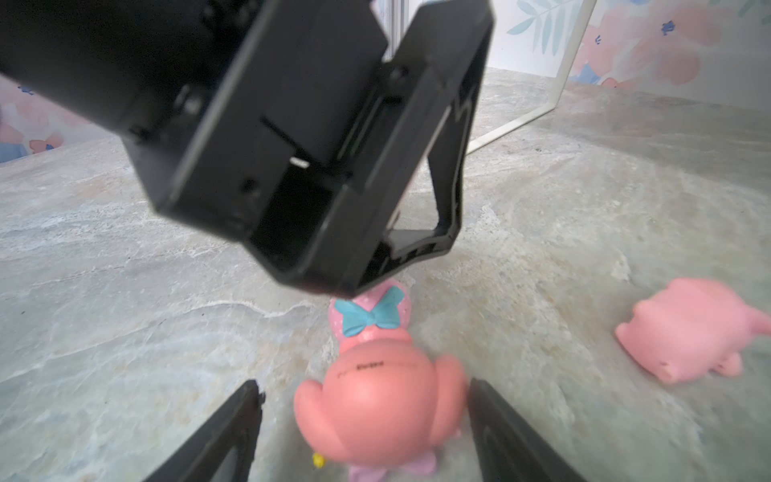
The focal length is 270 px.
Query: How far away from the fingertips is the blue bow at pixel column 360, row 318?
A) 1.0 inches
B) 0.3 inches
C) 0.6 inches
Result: A
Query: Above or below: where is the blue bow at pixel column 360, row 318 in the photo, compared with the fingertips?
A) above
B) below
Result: A
